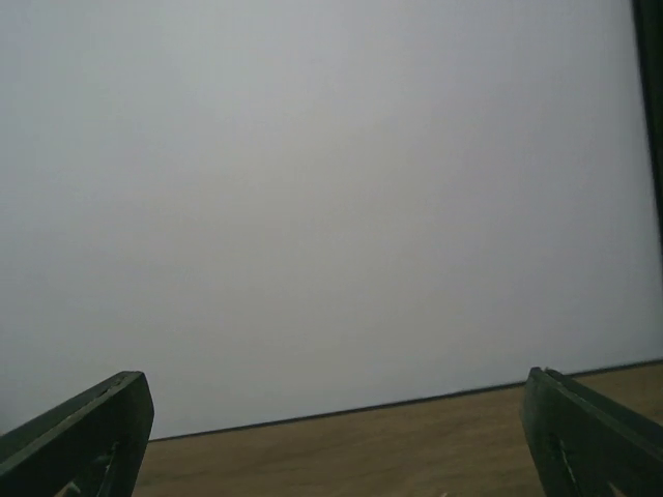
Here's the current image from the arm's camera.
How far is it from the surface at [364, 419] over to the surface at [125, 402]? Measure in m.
0.547 m.
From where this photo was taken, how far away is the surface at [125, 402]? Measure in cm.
8.4 cm.
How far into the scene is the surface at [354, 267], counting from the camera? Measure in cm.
58.4 cm.
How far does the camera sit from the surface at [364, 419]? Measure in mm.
579 mm.
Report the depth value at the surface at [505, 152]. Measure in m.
0.514 m.
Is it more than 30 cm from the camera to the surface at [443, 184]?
Yes.
